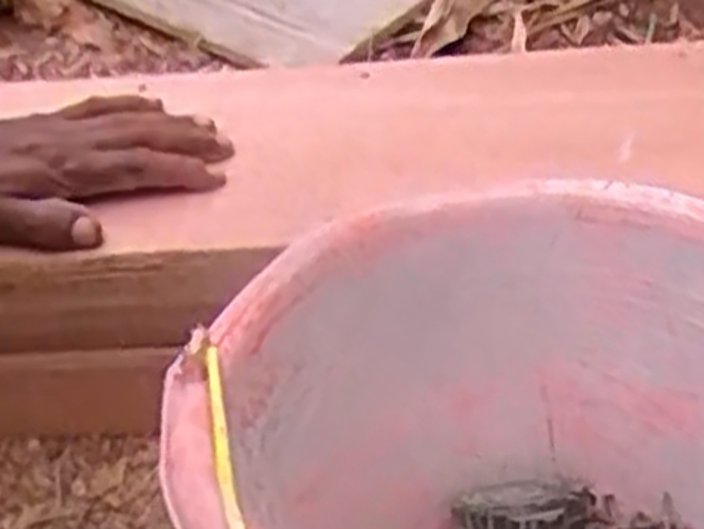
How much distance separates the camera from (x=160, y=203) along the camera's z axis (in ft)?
2.12

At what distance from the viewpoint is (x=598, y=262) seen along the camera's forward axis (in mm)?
560

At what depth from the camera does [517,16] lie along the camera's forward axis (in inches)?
39.92

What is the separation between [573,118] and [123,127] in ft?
0.90

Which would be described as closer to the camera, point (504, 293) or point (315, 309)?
point (315, 309)

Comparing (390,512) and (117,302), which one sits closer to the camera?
(390,512)

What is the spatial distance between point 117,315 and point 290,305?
0.570ft

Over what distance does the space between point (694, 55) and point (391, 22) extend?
0.39m

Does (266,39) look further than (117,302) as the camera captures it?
Yes

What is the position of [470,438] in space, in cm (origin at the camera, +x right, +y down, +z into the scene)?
(6.5, 9.5, 59.8)

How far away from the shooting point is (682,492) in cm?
55.6

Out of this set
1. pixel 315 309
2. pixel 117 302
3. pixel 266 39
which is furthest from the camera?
pixel 266 39

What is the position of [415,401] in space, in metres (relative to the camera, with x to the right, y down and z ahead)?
(0.034, 0.073, 0.584)

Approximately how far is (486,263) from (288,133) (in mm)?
185

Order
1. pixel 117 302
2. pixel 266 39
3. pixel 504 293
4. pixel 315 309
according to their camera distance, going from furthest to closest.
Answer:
pixel 266 39 → pixel 117 302 → pixel 504 293 → pixel 315 309

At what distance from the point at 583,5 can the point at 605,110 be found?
393mm

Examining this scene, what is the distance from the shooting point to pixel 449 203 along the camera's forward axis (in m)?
0.56

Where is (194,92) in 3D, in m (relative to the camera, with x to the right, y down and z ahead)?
(-0.103, -0.112, 0.747)

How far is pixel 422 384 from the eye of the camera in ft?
1.91

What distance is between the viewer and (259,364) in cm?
48.8

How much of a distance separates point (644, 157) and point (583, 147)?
0.118 ft

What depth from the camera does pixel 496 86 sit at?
2.354 ft

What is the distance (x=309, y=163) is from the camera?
0.67m
